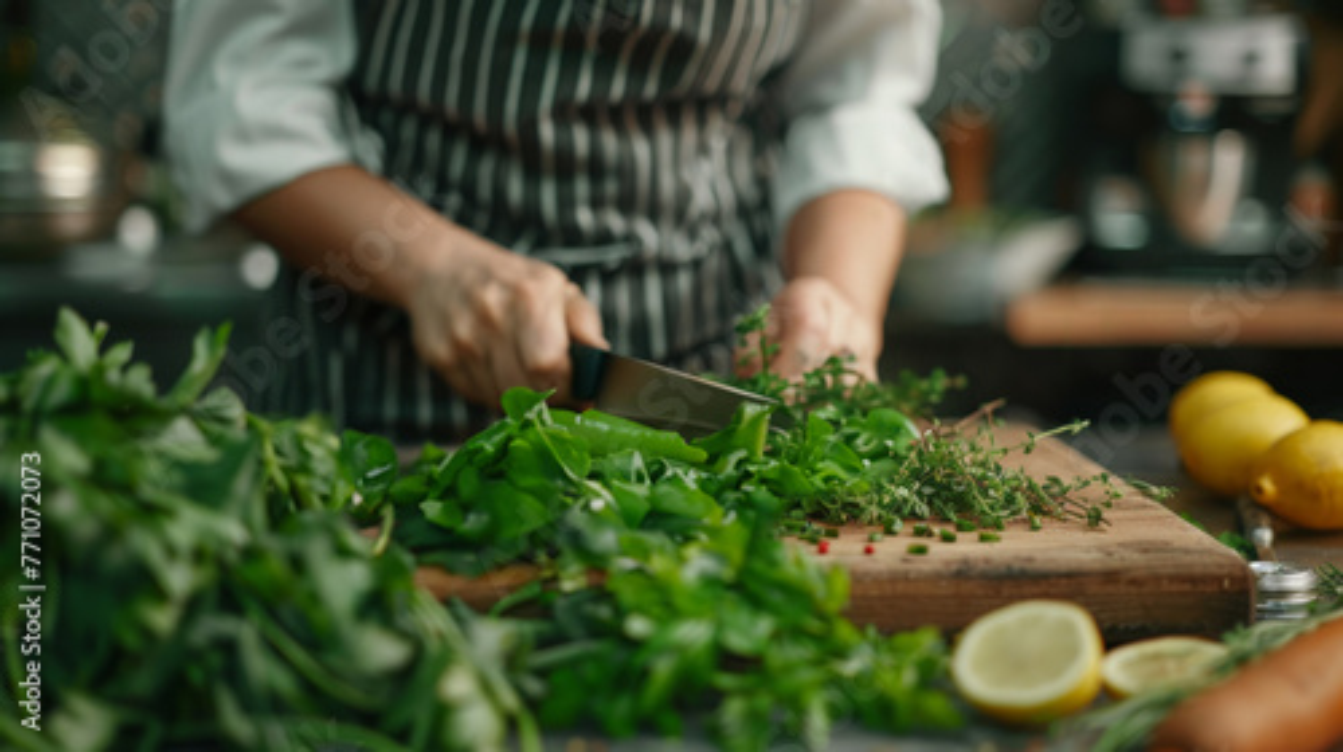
What's the camera's distance to the lemon slice @ (1030,662)? (in inches) No need to be exact.
33 inches.
What's the camera's distance to the wooden cutting board @ (1016,565)? (in inches) No need to be exact.
36 inches.
What's the camera's distance to the knife? (in inches) No need to be exact.
42 inches.
What's the camera's distance to point (863,267)? (in inches) No need to be exact.
52 inches.
What's the camera's distance to point (157,533)? (in inches) No need to be exact.
29 inches.
What's the camera's distance to the whole lemon @ (1236,439)? (in inches) No need to be exact.
44 inches.
Find the distance between the whole lemon @ (1236,439) and the lemon slice @ (1030,662). (in inches) No need to be exact.
14 inches.
Would you say point (213,57) lies more than 100 inches from where the camera is?
No.
